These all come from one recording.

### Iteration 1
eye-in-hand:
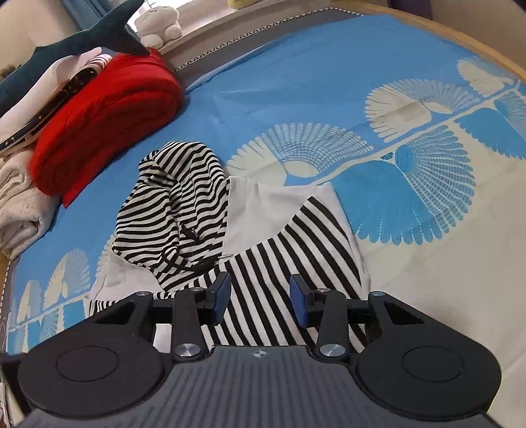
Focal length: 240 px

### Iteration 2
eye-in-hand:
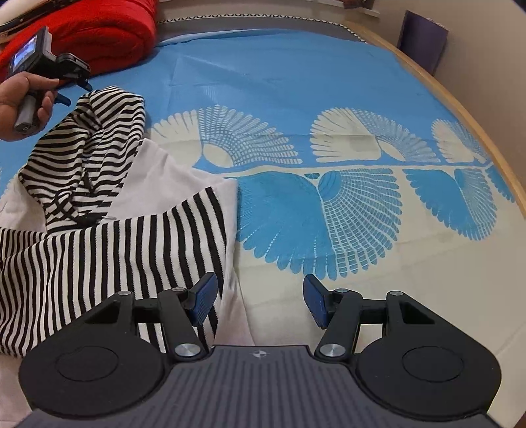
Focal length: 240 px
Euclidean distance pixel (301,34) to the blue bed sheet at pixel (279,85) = 44.1 cm
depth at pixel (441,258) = 26.3 cm
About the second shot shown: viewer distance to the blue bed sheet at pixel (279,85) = 44.3 cm
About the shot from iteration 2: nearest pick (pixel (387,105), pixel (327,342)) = Pixel (327,342)
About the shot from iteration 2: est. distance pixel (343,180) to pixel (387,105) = 28.6 cm
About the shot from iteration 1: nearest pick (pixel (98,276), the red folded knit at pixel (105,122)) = Pixel (98,276)
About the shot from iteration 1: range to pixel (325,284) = 25.0 cm
